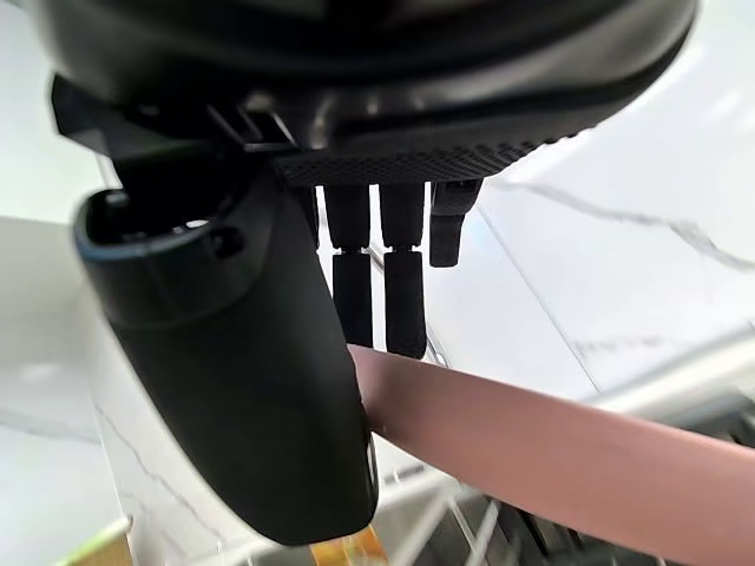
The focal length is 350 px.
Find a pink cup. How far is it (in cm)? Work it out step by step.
Location: (531, 453)
Endpoints: (535, 514), (566, 402)
Apparent size = sqrt((566 - 535)^2 + (514 - 402)^2) = 116 px
Actual size ≈ 2.3 cm
Distance from the camera = focal length * actual size / apparent size = 350 * 2.3 / 116 = 6.9 cm
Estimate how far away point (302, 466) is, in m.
0.068
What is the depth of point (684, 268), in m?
0.364
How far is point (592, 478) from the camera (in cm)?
6.7
